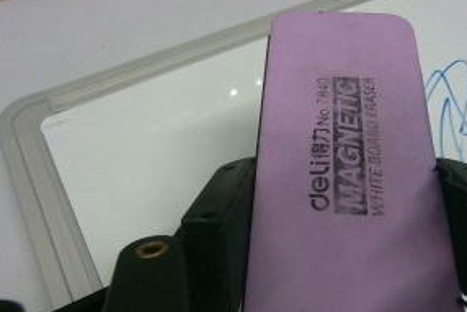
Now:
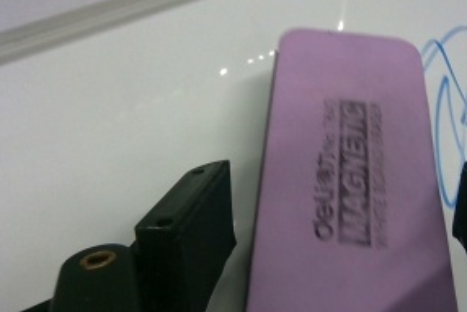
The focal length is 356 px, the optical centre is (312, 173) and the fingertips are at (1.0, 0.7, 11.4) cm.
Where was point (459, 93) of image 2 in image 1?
[458, 111]
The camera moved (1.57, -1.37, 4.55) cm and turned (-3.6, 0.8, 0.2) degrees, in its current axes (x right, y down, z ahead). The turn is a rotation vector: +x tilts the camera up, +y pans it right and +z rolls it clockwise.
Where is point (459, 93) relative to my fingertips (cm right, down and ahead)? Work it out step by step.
Match in image 1: (458, 111)
Lens distortion: small
Without the rotation = (458, 111) rotated by (3.6, -0.8, -0.2) degrees = (454, 88)
Shift in x = 454 - 459 = -5 px, too small to triangulate
Estimated depth ≈ 15.7 cm
Right of the camera = (x - centre x) · depth / focal length = (459 - 312) · 15.7 / 356 = 6.5 cm
Down from the camera = (y - centre y) · depth / focal length = (93 - 173) · 15.7 / 356 = -3.5 cm
From the fingertips = (right, down, depth) - fingertips = (6.5, -3.5, 15.7) - (1.0, 0.7, 11.4) = (5.5, -4.2, 4.3) cm
Between the fingers? no
